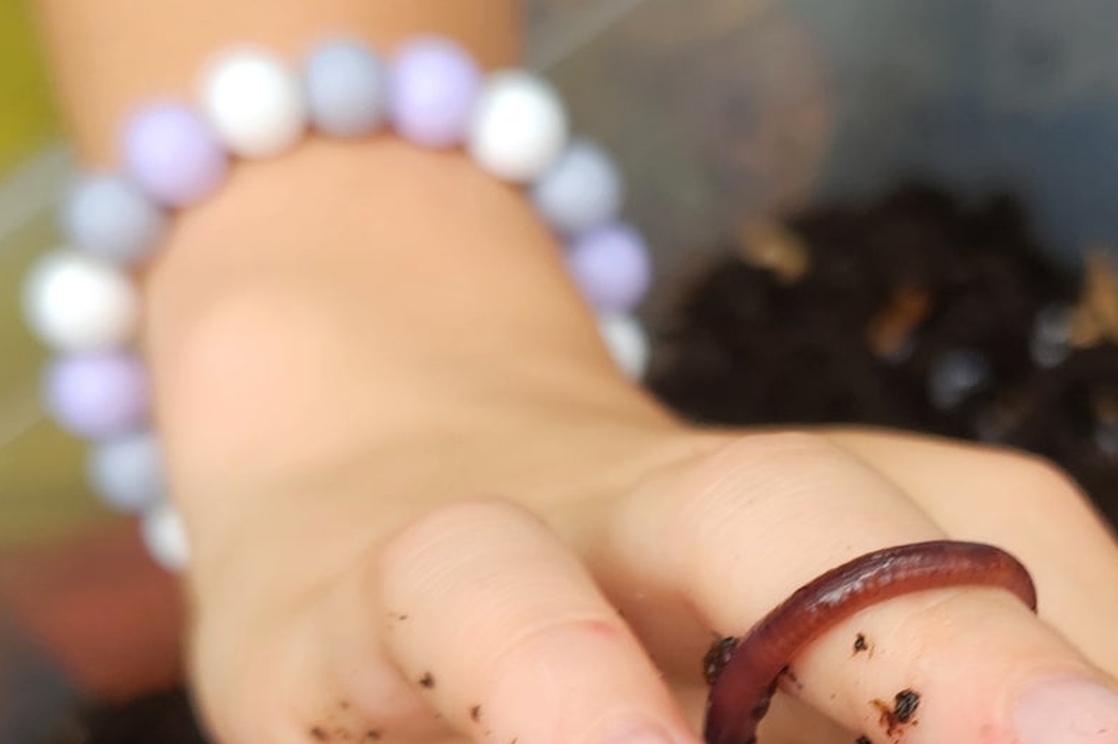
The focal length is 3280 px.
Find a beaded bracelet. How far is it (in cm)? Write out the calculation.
Pixel: (266, 130)
Edge pixels: (32, 329), (569, 116)
Span in the image = sqrt((569 - 32)^2 + (329 - 116)^2) = 578 px
Real span: about 6.5 cm
Distance from the camera = focal length * real span / span in the image = 3280 * 6.5 / 578 = 36.9 cm
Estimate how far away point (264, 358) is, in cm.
34.0
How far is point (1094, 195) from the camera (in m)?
0.512
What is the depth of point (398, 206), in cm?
36.1
